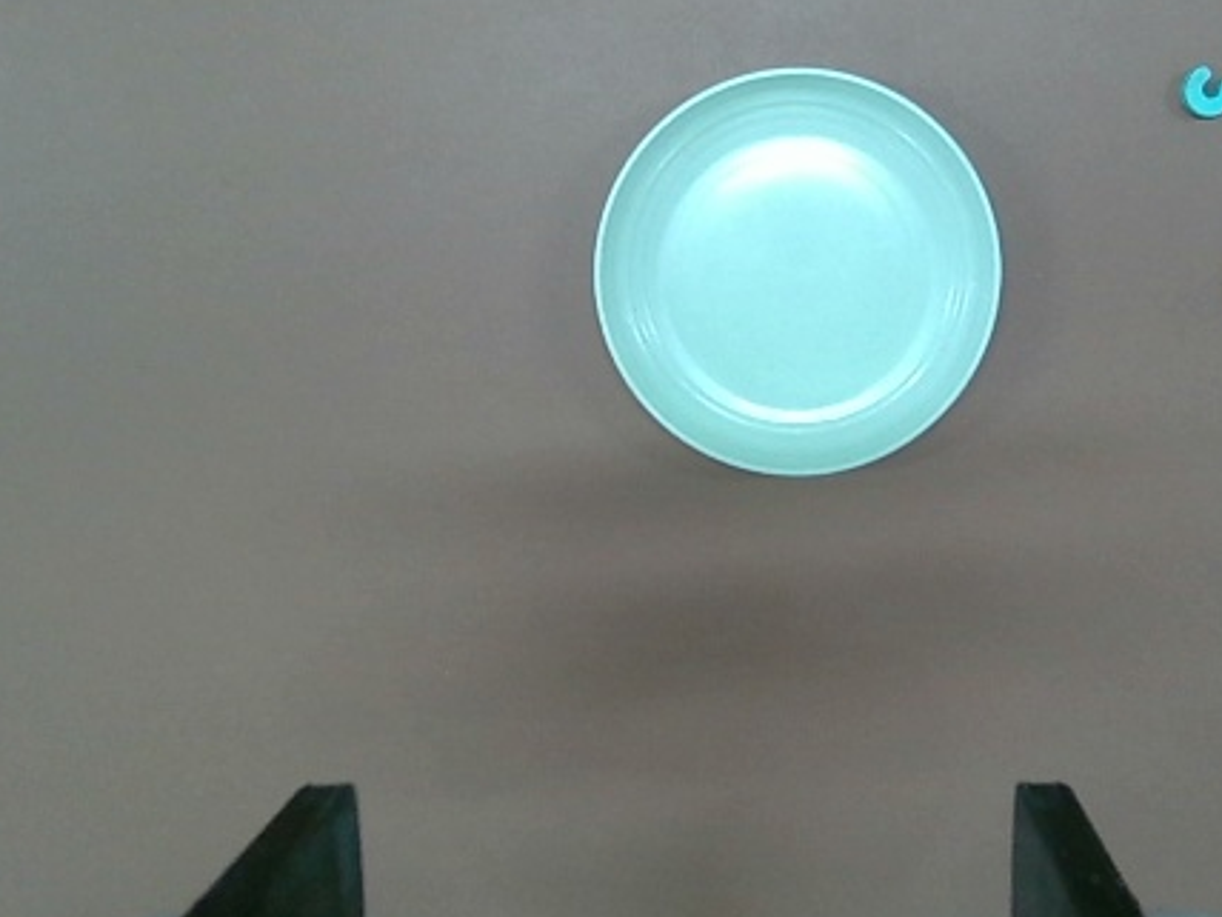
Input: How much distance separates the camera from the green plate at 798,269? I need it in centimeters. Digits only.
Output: 55.2
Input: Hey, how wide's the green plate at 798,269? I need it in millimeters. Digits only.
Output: 196
